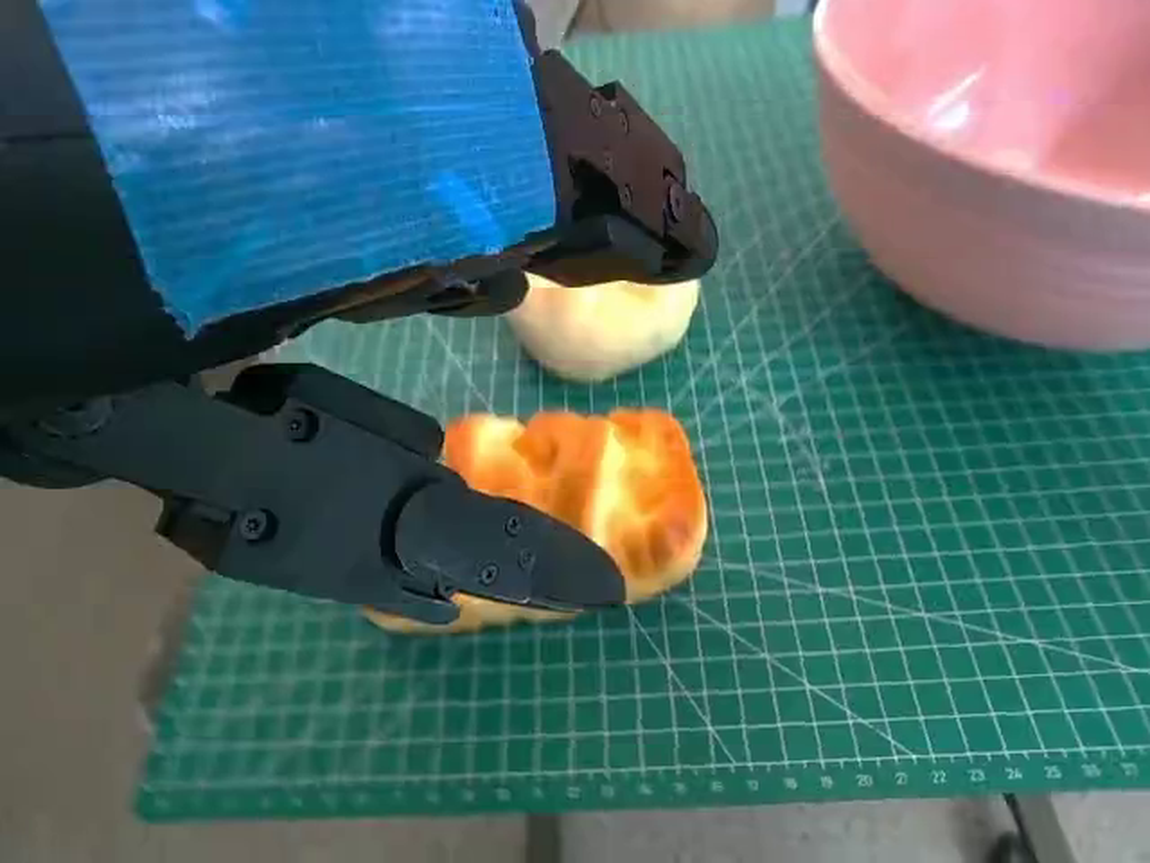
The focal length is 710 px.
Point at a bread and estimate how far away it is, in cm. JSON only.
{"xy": [593, 333], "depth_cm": 24.8}
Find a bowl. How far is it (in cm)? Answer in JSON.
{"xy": [983, 124], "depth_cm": 30.3}
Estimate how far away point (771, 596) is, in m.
0.21
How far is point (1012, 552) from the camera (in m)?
0.22
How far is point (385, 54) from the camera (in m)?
0.06
